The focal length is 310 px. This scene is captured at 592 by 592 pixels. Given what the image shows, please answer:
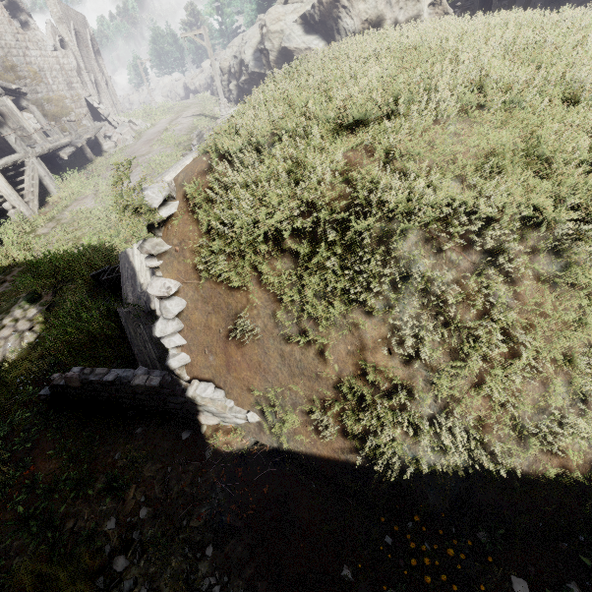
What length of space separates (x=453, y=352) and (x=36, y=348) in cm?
749

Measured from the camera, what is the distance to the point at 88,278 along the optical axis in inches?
310

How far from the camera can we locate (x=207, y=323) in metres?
3.85

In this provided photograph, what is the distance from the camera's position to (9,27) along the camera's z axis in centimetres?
1998

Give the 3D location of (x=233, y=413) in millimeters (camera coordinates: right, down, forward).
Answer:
(-827, 1547, 4150)

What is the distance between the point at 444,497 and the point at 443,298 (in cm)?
195

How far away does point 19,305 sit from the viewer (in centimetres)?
751

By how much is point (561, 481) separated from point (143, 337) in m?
5.71

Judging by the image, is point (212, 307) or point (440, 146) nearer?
point (440, 146)

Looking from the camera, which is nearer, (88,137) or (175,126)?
(88,137)

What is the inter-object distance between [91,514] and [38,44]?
1238 inches

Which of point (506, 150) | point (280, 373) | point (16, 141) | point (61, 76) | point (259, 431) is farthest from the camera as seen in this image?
point (61, 76)

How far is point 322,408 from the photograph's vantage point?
3.58 metres

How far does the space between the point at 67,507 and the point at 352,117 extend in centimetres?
566

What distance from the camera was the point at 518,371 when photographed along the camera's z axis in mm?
2779

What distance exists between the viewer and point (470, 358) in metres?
2.93

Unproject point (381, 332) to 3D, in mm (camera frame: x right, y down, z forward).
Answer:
(825, 356, 3077)

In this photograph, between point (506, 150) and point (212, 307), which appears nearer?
point (506, 150)

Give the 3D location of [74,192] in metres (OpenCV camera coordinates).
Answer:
(-9.97, -4.67, 13.95)

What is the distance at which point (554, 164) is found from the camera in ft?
8.31

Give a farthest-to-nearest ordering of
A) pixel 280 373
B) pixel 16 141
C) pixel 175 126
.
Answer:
pixel 175 126 > pixel 16 141 > pixel 280 373

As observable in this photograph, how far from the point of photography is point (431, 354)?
3006 millimetres

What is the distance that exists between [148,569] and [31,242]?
10.6 m
